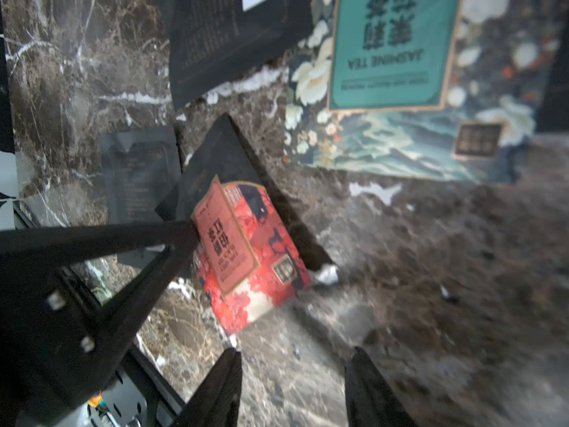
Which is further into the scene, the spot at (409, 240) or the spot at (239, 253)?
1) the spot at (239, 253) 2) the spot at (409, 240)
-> 1
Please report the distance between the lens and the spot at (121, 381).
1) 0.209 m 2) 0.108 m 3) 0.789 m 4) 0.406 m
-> 1
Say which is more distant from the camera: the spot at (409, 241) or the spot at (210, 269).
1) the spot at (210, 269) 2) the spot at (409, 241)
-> 1
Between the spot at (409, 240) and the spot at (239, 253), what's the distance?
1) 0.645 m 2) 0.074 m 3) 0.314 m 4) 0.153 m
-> 2
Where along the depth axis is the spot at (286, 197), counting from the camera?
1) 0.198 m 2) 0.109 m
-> 2
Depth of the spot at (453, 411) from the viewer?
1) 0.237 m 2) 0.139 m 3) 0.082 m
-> 3
